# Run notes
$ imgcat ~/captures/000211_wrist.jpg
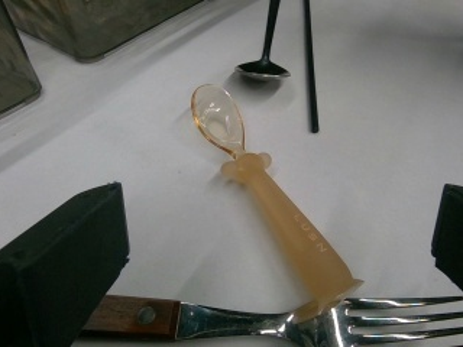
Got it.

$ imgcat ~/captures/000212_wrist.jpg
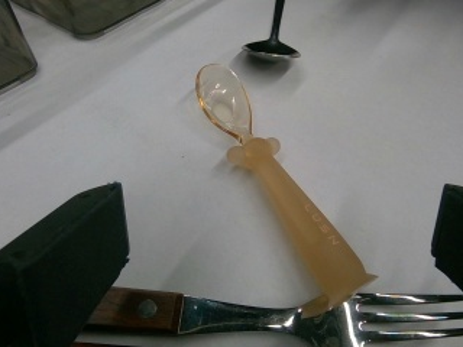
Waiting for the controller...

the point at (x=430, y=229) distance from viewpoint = 138 millimeters.
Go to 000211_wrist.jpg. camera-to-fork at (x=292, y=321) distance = 116 millimeters.
